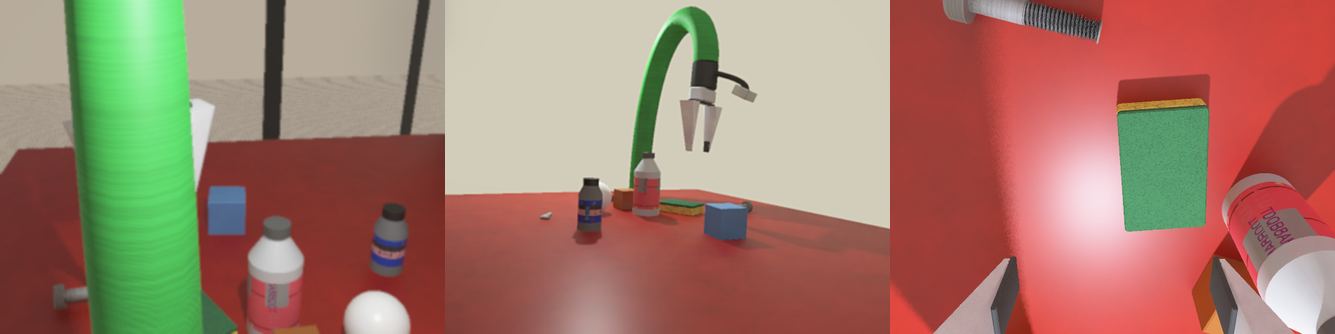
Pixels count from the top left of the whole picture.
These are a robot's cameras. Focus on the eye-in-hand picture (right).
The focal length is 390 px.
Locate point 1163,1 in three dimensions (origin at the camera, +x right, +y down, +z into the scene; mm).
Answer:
(34, -110, 259)

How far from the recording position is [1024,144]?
11.89 inches

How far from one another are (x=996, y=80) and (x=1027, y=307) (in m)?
0.21

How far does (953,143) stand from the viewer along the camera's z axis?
0.30 m

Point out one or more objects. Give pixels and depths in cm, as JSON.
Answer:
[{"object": "bolt", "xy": [1025, 16], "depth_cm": 24.3}, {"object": "bottle", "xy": [1297, 258], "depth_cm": 22.5}, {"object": "sponge", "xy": [1163, 163], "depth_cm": 28.3}]

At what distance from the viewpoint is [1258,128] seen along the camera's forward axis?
11.73 inches

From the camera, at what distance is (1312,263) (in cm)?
22.1

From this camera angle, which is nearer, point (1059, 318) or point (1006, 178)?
point (1006, 178)

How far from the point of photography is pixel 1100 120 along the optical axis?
0.965 ft

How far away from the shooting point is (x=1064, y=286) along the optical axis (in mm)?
362

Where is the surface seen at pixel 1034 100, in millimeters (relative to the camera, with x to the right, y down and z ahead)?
(-57, -49, 287)

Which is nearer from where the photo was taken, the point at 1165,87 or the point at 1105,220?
the point at 1165,87

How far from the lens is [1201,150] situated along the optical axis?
0.28 meters

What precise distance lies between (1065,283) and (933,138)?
17.0cm

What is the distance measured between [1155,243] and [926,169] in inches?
7.81

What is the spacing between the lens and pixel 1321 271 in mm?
218

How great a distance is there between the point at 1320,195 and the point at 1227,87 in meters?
0.13

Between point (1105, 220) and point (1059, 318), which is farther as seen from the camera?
point (1059, 318)
